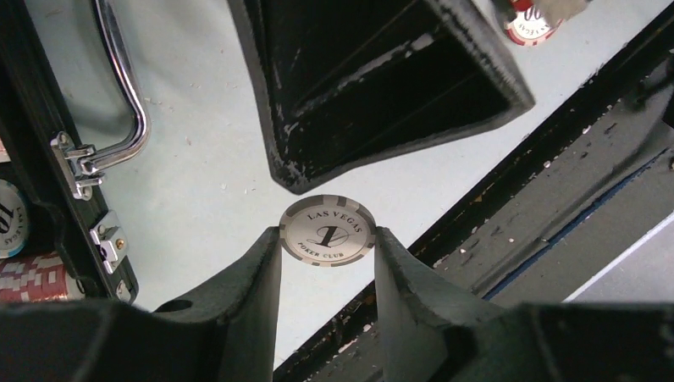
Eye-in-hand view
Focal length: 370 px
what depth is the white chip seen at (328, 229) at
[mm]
145 millimetres
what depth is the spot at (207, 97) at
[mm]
199 millimetres
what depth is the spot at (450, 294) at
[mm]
78 millimetres
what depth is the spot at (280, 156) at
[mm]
109 millimetres
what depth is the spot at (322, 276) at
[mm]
262 millimetres
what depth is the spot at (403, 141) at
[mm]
91 millimetres
